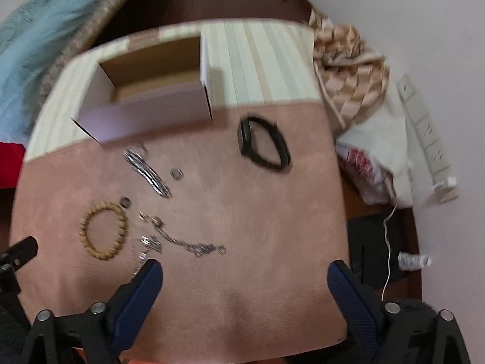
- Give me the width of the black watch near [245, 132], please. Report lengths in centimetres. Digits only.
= 7.0
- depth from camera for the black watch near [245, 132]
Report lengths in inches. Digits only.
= 9.7
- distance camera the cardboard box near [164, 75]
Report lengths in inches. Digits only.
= 11.6
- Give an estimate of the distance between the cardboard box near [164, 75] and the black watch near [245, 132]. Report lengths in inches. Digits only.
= 7.4
